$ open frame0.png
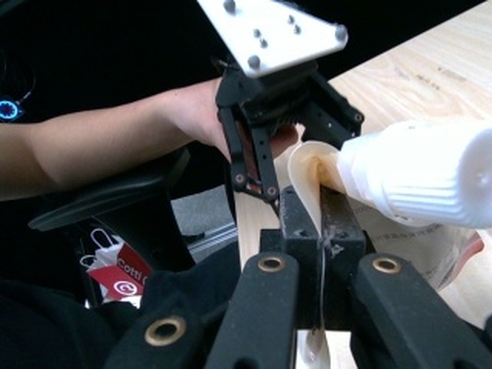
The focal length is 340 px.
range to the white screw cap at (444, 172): 60 mm.
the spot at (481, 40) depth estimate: 382 mm.
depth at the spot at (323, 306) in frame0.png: 76 mm.
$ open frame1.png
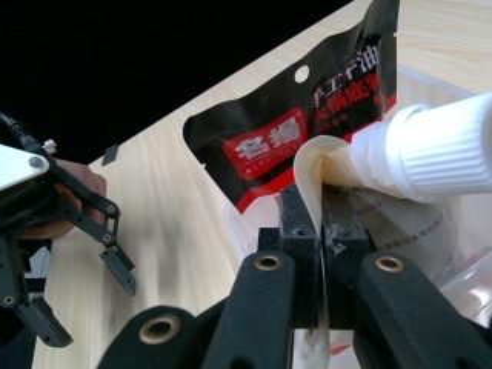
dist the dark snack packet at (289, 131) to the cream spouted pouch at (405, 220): 77 mm.
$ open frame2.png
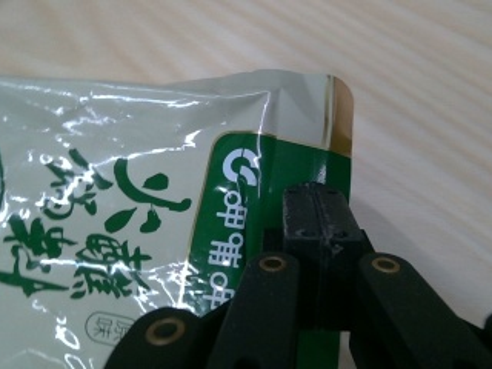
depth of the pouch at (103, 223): 99 mm.
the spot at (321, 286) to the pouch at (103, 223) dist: 64 mm.
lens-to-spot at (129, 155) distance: 104 mm.
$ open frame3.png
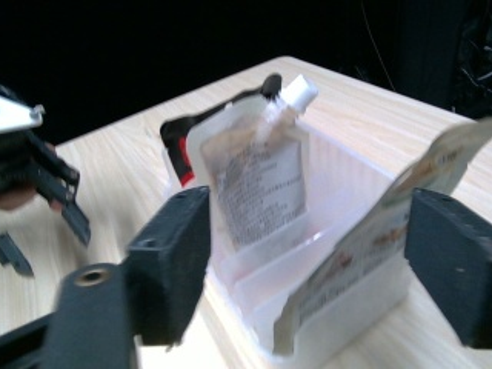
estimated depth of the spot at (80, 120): 1108 mm.
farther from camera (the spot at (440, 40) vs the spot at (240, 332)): The spot at (440, 40).
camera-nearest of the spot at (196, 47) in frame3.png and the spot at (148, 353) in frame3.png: The spot at (148, 353) in frame3.png.
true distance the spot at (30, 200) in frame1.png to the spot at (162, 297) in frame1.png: 121 mm.
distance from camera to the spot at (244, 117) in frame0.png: 225 mm.
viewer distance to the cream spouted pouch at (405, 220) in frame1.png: 102 mm.
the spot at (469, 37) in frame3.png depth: 1168 mm.
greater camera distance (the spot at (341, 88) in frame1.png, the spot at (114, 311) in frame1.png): The spot at (114, 311) in frame1.png.
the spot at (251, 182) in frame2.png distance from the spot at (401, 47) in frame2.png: 85 mm.
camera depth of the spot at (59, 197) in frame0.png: 446 mm.
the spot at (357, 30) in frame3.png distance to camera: 1404 mm.
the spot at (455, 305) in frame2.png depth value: 100 mm.
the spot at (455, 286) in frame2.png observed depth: 101 mm.
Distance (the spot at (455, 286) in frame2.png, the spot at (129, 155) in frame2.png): 110 mm.
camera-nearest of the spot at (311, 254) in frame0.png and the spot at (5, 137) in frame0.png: The spot at (311, 254) in frame0.png.
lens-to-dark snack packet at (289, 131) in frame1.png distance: 163 mm.
